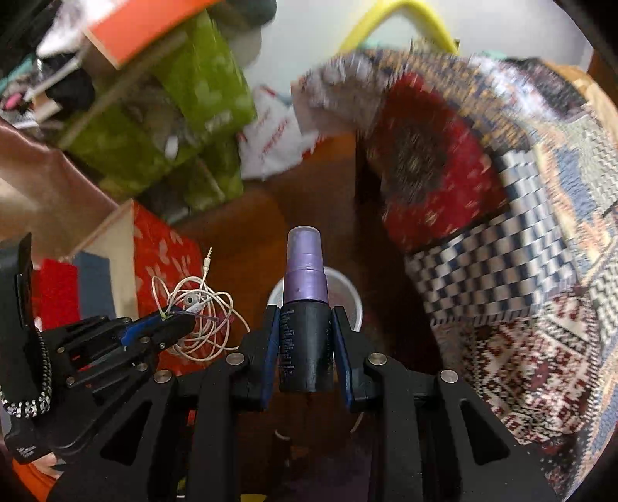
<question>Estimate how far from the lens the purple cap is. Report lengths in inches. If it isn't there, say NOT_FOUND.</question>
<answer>4.6 in</answer>
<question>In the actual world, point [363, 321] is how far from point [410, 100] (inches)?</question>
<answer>20.8 in</answer>
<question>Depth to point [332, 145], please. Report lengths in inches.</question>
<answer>32.3 in</answer>
